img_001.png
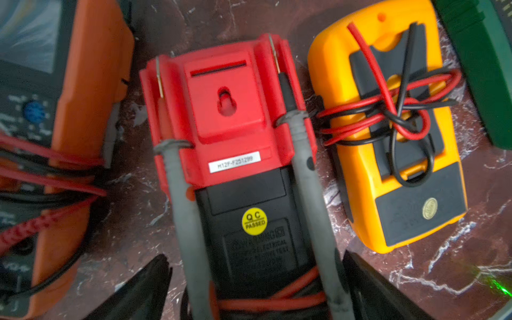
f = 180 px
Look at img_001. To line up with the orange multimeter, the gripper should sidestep right.
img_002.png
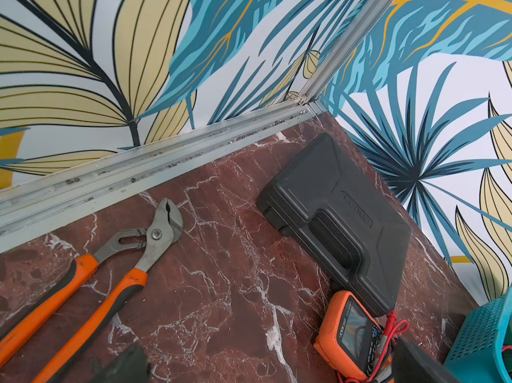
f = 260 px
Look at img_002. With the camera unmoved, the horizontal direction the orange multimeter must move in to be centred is left.
